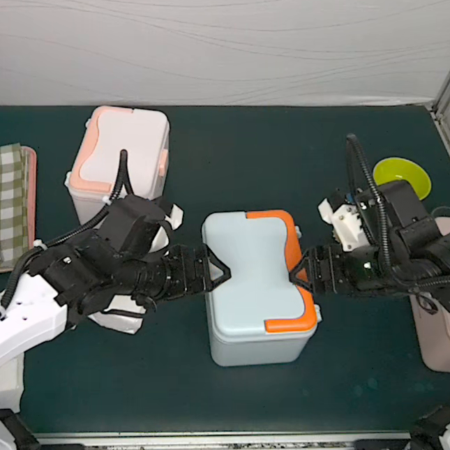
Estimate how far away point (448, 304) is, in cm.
53.5
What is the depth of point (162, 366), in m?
0.849
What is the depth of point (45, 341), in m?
0.536
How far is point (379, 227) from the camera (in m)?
0.596
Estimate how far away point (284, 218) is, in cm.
85.9
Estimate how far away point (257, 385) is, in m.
0.836
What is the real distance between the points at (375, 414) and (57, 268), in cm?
59.0
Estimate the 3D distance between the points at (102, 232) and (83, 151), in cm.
37.3
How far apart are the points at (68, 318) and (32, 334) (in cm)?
4.1
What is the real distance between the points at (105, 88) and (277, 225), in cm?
58.8
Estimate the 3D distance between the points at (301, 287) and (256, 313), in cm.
8.5
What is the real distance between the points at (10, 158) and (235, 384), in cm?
66.0
